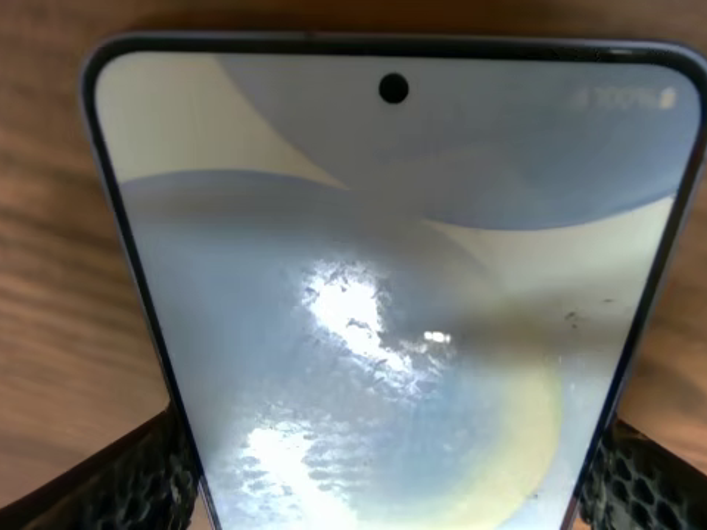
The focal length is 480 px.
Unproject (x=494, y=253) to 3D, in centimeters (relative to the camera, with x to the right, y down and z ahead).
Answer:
(1.9, -0.2, 6.4)

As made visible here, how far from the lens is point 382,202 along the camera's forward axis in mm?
62

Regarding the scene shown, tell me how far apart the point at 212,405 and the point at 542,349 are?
5.5 cm

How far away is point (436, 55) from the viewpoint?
0.053 meters

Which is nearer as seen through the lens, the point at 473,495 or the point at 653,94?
the point at 653,94

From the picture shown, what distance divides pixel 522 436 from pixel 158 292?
2.51 inches

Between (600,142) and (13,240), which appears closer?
(600,142)

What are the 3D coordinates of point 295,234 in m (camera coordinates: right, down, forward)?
(-0.008, -0.004, 0.066)

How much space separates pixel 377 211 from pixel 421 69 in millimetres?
18

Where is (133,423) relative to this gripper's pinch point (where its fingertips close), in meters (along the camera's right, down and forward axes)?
(-0.055, 0.000, 0.012)

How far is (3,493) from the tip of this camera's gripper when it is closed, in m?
0.104

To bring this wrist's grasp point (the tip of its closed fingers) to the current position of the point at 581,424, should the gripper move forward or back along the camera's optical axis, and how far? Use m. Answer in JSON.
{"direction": "back", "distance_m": 0.017}

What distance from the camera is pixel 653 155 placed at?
5.5 centimetres

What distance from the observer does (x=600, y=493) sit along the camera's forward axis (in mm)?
83

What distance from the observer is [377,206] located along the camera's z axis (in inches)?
2.47

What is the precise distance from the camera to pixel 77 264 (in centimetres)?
8.6

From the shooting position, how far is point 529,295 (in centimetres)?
6.7

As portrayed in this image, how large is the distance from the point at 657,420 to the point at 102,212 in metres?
0.107

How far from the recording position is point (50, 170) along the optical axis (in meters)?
0.077

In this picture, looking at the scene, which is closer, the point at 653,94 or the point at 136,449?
the point at 653,94

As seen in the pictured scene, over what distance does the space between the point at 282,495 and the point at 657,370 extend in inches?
2.95

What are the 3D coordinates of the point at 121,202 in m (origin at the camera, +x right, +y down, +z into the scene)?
(-0.031, -0.008, 0.067)

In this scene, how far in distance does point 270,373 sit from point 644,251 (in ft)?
0.193

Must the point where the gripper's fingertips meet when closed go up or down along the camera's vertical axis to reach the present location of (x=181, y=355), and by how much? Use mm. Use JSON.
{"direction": "up", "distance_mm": 19}

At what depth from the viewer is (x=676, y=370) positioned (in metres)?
0.082
